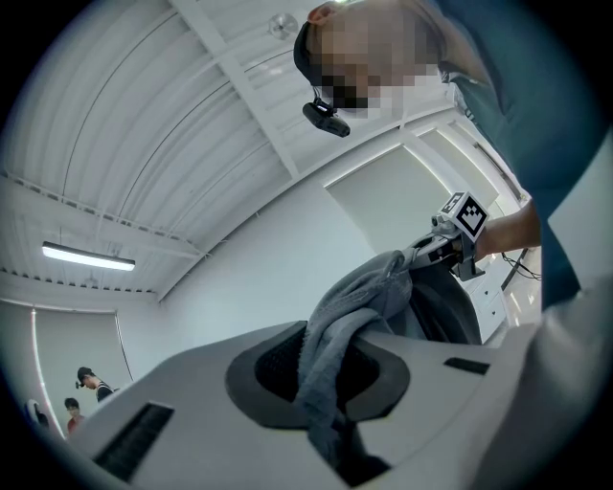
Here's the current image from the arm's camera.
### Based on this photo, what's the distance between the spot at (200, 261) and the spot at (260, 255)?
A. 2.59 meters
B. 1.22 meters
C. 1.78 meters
B

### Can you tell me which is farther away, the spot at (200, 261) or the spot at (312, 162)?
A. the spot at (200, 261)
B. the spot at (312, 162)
A

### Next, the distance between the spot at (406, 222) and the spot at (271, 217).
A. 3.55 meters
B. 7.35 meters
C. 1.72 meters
C

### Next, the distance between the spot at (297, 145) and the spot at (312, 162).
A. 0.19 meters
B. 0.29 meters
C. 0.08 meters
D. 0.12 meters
B

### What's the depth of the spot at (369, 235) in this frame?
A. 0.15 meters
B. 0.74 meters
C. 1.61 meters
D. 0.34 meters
C

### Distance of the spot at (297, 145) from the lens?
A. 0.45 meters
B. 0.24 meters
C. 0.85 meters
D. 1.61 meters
D

